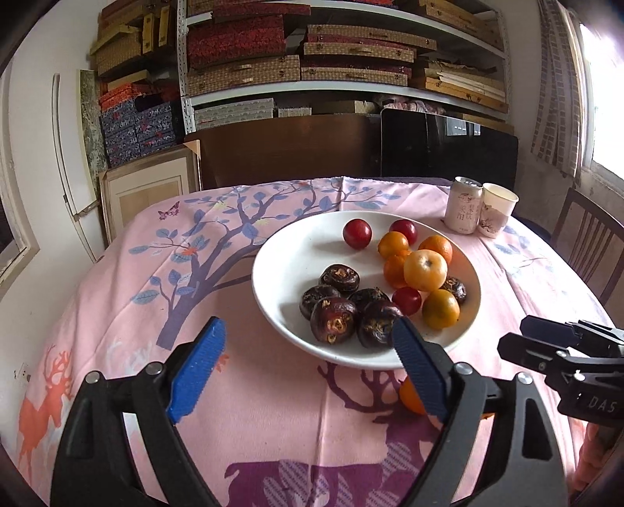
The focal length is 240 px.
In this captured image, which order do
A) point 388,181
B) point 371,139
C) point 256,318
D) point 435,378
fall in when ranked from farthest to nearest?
point 371,139, point 388,181, point 256,318, point 435,378

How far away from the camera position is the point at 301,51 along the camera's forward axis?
811 mm

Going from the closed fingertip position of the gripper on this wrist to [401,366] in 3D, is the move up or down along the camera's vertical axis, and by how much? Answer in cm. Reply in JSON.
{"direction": "down", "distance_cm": 4.4}

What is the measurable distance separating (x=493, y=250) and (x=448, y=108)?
4.051ft

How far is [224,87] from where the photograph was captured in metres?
0.853

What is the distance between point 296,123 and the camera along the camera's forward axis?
992mm

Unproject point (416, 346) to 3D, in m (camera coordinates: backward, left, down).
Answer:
(-0.086, -0.044, 0.036)

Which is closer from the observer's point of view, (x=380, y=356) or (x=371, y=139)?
(x=380, y=356)

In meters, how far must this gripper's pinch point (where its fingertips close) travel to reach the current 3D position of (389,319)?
0.084

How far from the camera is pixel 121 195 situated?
966mm

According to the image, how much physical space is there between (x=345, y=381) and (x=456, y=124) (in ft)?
4.197

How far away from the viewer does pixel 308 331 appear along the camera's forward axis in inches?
8.33

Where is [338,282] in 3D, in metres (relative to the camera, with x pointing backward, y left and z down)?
(-0.239, -0.030, 0.026)

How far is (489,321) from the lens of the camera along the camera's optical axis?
0.689 feet

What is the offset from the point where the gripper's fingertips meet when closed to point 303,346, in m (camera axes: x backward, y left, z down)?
(-0.041, 0.003, 0.032)

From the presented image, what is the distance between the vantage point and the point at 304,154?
106.1 centimetres

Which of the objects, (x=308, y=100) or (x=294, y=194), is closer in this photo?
(x=294, y=194)

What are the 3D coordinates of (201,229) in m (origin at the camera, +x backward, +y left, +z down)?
(-0.400, 0.192, -0.050)

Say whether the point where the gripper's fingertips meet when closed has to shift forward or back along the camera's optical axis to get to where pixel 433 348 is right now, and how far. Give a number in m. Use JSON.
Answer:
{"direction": "back", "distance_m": 0.050}

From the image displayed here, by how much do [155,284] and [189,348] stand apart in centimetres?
25.7

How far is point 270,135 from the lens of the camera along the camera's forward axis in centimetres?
101.0

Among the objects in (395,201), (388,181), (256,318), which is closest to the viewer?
(256,318)

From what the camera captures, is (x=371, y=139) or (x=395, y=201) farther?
(x=371, y=139)

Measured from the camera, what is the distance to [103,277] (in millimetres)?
282

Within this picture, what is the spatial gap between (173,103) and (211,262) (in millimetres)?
1143

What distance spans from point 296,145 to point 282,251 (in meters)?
0.904

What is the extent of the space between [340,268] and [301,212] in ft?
0.671
